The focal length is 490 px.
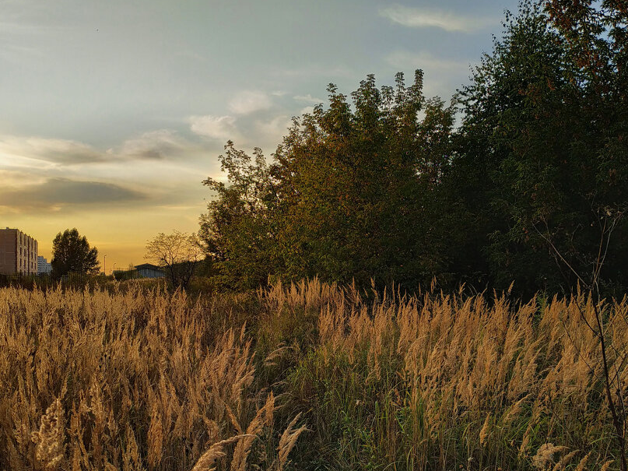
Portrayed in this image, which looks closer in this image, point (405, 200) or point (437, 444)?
point (437, 444)

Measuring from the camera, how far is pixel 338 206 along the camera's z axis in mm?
13747

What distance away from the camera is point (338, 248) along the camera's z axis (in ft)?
43.6

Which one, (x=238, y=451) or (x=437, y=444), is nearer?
(x=238, y=451)

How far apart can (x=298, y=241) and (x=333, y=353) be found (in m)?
9.83

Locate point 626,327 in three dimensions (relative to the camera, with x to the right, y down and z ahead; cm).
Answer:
(339, 100, 529)

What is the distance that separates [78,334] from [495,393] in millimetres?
3735

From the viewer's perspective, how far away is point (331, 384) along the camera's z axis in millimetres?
4395

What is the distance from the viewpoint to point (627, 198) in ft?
53.9

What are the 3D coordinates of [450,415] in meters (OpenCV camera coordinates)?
(1.01, 1.33, 3.53)

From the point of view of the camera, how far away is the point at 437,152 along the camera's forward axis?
18.9 meters

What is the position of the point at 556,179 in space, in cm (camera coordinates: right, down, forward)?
(840, -192, 1723)

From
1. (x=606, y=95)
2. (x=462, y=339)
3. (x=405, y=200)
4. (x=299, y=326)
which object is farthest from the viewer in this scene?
(x=606, y=95)

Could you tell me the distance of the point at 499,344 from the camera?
491 centimetres

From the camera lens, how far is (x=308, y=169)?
1467cm

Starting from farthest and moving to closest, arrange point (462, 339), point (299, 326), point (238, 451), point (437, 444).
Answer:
1. point (299, 326)
2. point (462, 339)
3. point (437, 444)
4. point (238, 451)

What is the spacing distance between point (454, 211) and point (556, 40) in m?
7.24

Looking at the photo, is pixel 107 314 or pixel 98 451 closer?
pixel 98 451

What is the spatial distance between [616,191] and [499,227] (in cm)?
502

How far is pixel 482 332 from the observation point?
552cm

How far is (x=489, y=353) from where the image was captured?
3328 millimetres

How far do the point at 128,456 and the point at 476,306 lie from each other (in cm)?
479

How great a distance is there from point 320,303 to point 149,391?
6.24 meters
